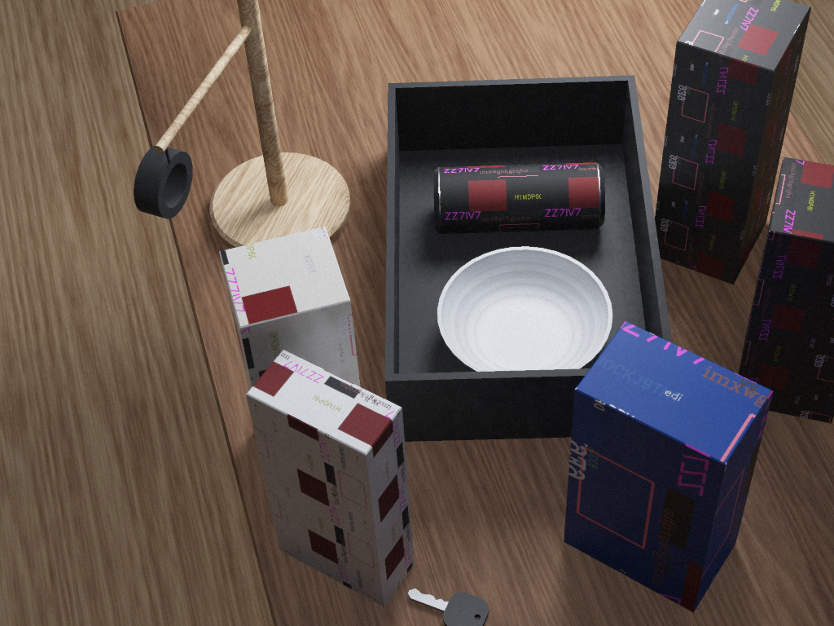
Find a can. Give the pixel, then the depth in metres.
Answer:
(519, 198), 1.179 metres

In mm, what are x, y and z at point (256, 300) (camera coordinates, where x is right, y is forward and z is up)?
(-99, 930, 8)

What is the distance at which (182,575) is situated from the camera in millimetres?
1801

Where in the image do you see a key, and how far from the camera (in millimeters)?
(455, 608), 1009 millimeters

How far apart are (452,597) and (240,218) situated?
0.380 metres

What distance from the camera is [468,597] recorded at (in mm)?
1013

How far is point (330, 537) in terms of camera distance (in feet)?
3.224

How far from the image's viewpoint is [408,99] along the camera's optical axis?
1235 millimetres

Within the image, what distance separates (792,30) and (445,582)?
0.444 metres

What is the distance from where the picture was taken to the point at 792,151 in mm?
1267

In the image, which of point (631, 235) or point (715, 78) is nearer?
point (715, 78)

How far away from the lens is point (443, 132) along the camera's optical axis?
126.4 cm

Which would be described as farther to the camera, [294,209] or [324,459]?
[294,209]

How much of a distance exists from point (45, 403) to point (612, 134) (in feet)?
3.255

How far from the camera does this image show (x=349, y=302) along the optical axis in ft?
3.045

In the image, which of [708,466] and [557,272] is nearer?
[708,466]

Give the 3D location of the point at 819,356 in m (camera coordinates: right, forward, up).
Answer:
(0.277, 1.040, -0.030)

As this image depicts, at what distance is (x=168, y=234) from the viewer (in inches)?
84.53

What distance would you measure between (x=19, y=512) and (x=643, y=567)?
3.541 feet
